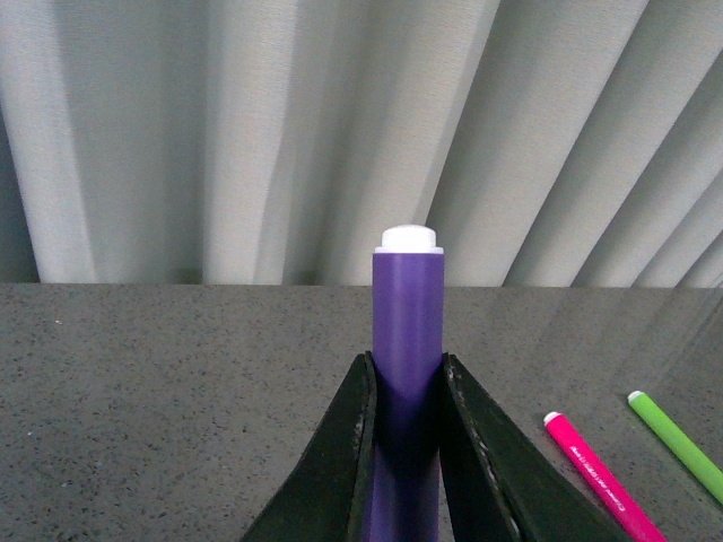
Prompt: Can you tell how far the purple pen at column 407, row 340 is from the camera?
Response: 8.7 centimeters

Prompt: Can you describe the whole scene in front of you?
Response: My black gripper fingers are holding a purple, pen-like stick with a white end upright over a dark speckled surface. A pink stick and a green stick, both with white ends, lie on the surface to the right. A pale grey curtain hangs in the background.

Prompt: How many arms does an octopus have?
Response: An octopus has eight arms.

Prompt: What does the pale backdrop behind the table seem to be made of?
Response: It seems to be made of fabric, hanging in folds like a curtain.

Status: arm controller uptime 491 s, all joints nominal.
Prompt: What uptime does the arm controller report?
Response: 491 s

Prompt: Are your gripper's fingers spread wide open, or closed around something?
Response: Closed around something

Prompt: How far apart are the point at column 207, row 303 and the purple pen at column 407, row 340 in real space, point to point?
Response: 33.0 centimeters

